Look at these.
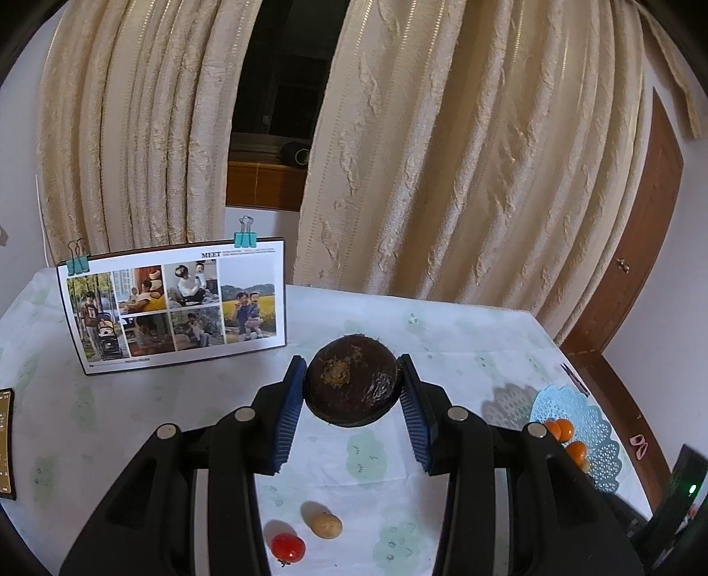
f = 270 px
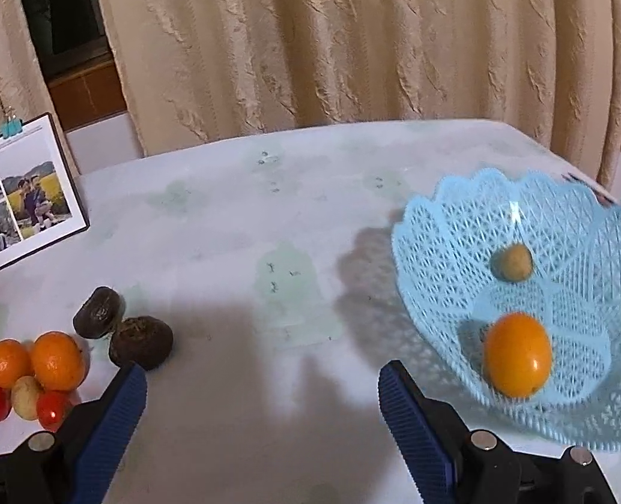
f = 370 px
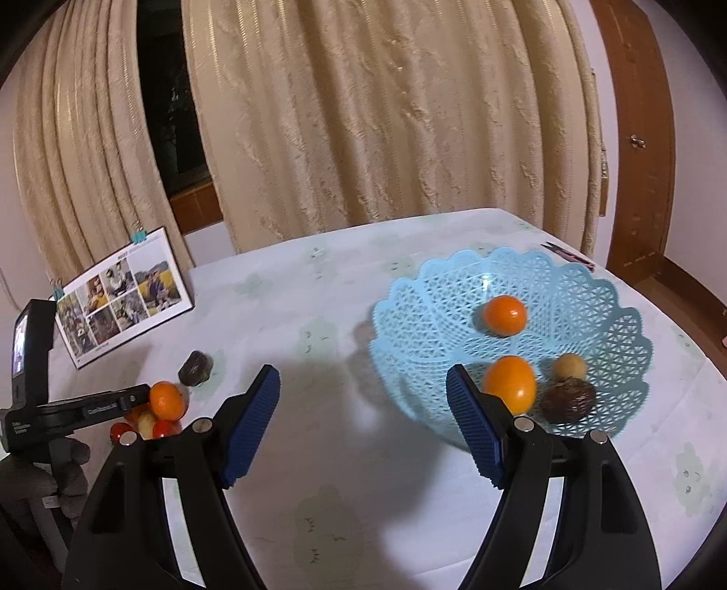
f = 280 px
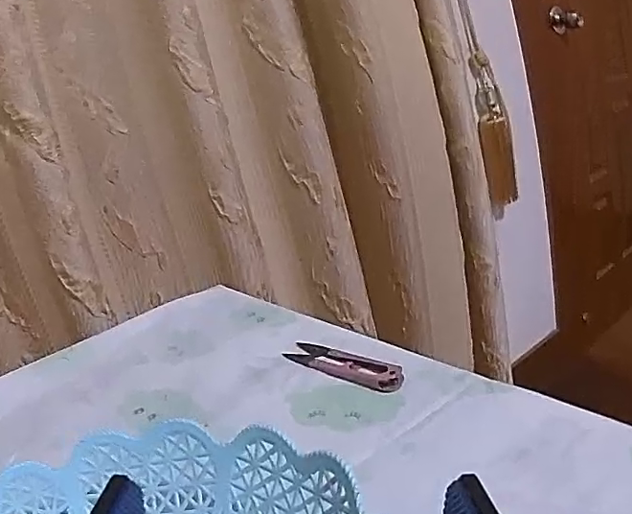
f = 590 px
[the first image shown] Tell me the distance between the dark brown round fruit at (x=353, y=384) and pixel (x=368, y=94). 58.2 centimeters
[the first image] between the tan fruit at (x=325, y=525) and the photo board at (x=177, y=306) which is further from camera The photo board
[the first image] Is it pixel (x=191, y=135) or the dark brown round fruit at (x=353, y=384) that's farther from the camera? Pixel (x=191, y=135)
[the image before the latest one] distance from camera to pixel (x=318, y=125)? 59.8 centimeters
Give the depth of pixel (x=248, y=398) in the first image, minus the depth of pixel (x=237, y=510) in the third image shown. 14.2 centimeters
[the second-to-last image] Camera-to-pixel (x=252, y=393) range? 8.9 centimeters
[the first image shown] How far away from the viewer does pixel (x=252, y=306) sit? 31.5 centimeters
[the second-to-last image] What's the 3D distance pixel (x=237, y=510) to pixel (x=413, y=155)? 70.8 centimeters
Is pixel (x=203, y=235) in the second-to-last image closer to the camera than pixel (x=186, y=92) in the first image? No
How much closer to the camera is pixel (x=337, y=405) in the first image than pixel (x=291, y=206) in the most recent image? 74.6 centimeters
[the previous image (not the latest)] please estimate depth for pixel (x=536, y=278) 23.4 centimeters
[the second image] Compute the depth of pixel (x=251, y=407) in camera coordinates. 17.8 centimeters
